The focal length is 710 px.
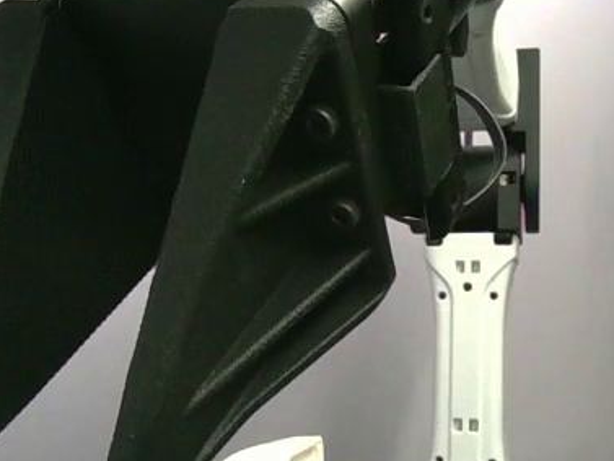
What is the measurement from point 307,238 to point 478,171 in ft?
1.127

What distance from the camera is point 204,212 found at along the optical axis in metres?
0.120

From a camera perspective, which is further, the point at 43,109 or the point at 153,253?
the point at 153,253

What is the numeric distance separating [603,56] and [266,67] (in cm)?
70.1

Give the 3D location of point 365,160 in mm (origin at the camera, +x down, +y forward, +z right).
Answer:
(-13, 136, 11)

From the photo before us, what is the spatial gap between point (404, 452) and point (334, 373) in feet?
0.406

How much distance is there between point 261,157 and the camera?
0.119 metres

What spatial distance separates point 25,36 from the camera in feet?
0.477

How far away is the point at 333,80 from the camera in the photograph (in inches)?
4.92

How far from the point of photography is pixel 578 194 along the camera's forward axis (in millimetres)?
745

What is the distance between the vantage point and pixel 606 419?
30.46 inches

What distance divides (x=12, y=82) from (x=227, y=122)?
0.165 ft

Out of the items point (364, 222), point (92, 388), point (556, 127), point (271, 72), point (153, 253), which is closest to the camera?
point (271, 72)

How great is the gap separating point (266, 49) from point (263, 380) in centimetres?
6.0

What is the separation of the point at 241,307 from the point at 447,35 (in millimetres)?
73

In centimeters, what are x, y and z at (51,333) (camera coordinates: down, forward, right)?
(2.2, 15.4, -5.3)

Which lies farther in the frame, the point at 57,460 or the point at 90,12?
the point at 57,460

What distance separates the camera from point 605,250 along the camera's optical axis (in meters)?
0.751

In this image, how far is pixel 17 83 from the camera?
0.143 meters

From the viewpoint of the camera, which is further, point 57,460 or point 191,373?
point 57,460

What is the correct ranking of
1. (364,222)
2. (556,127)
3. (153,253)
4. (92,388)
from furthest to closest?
(92,388) > (556,127) > (153,253) > (364,222)

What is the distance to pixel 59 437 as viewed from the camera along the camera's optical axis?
2.650 feet

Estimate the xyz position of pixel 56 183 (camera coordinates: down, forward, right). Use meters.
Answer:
(-0.009, 0.150, -0.051)
